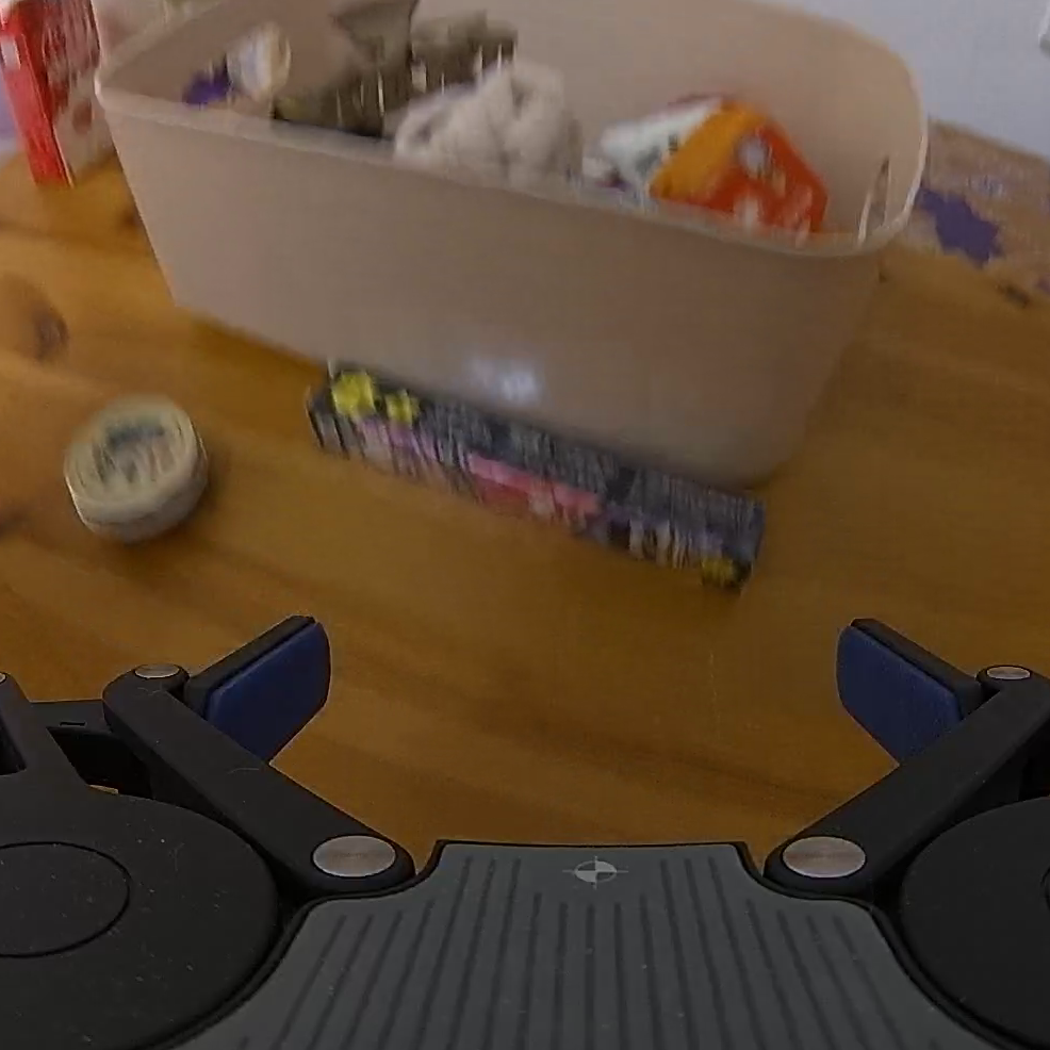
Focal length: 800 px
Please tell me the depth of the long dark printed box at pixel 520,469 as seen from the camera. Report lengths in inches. Roughly 9.7 in.
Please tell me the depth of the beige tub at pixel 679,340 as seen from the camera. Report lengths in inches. Roughly 8.8 in.
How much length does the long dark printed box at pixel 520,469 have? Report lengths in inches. Around 6.2 in, longest side.
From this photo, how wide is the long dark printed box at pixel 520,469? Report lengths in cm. Approximately 2.8 cm.
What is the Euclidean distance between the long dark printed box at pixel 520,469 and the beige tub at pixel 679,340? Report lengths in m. Straight line: 0.064 m.
